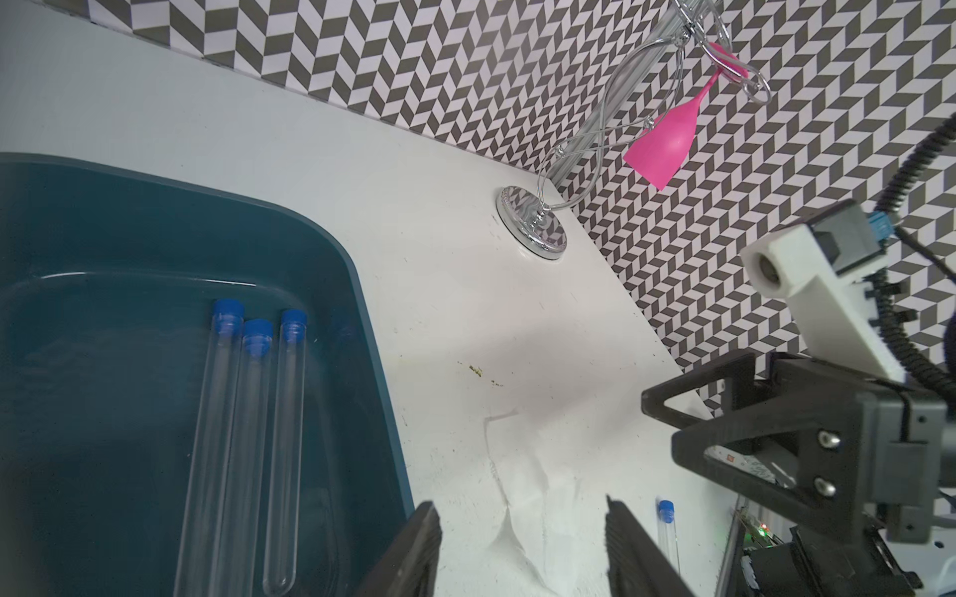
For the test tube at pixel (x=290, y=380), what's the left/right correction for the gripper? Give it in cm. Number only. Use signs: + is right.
-15

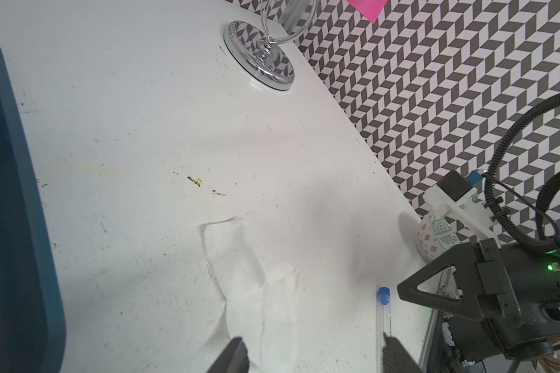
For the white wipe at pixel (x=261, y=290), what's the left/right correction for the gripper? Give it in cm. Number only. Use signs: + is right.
-4

